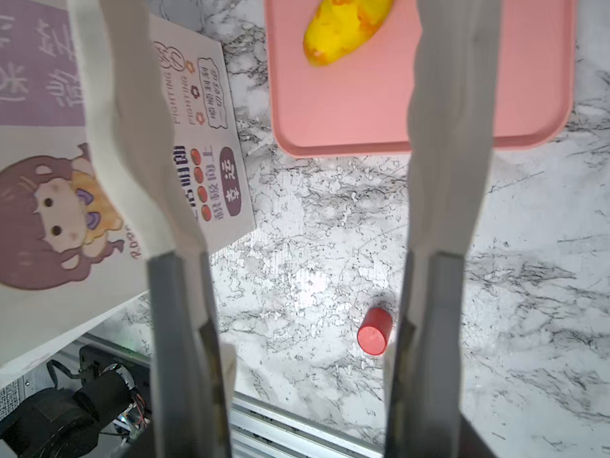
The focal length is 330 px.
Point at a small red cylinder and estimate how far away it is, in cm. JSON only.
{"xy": [378, 322], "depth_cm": 32.7}
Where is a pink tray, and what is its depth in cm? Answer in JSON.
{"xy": [339, 107], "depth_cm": 34.4}
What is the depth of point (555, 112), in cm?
27.2
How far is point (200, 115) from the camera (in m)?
0.338
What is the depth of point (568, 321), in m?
0.286
